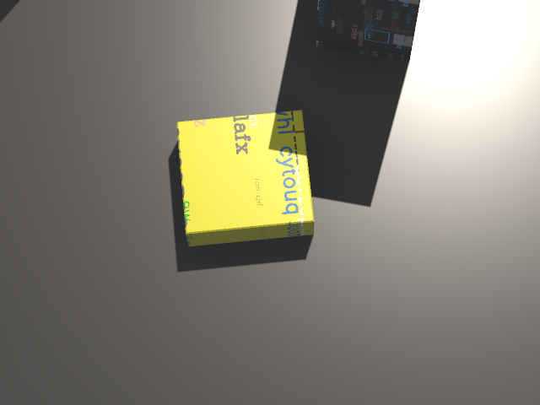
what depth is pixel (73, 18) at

101.1 centimeters

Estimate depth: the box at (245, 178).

94.6 centimeters

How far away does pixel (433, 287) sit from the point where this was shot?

95.2 centimeters

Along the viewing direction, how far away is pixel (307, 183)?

94.5 centimeters

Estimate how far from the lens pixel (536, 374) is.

93.5 centimeters

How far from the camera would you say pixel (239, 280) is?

95.5 centimeters

